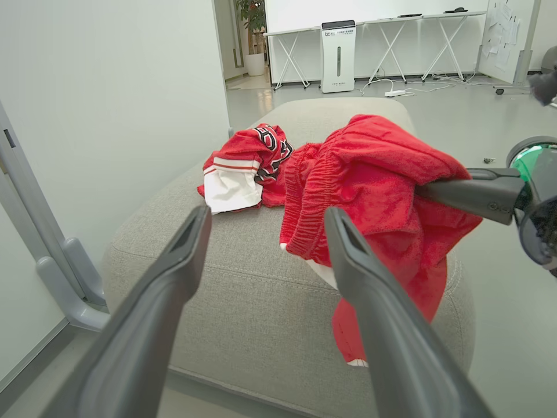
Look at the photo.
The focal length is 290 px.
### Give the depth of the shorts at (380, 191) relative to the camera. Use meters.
about 0.186 m

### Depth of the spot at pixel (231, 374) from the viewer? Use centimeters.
about 42.3 cm

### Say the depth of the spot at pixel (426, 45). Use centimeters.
about 319.4 cm

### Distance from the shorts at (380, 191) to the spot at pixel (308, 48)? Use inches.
about 158.6 in

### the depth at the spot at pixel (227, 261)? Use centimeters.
about 37.7 cm

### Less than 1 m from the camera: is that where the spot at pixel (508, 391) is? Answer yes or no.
yes

